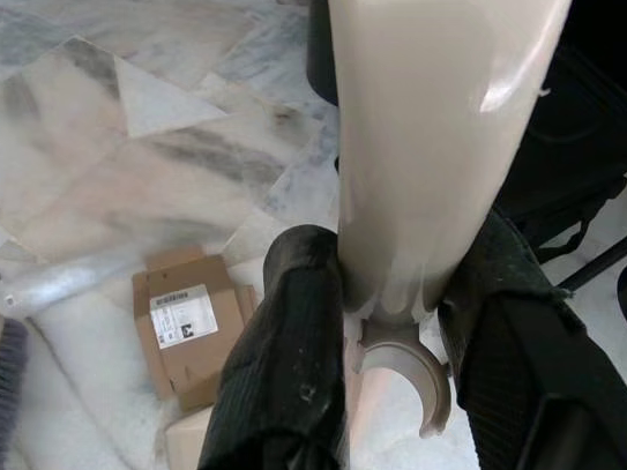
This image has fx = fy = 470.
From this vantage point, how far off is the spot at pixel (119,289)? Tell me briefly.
80.5cm from the camera.
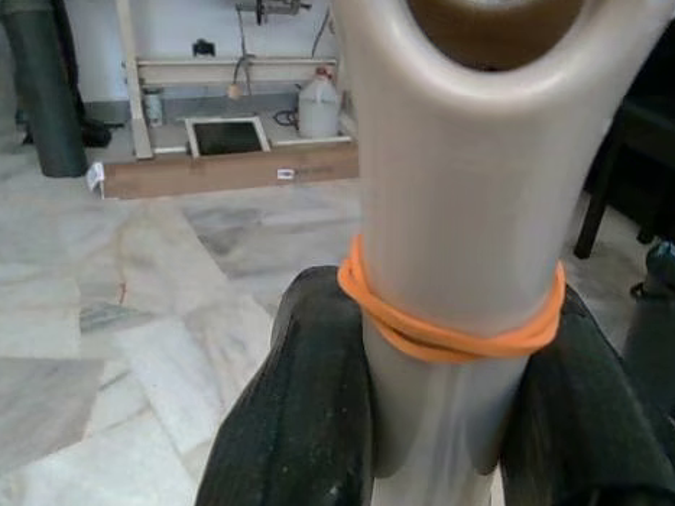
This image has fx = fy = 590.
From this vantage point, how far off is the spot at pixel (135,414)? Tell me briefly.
108.7cm from the camera.
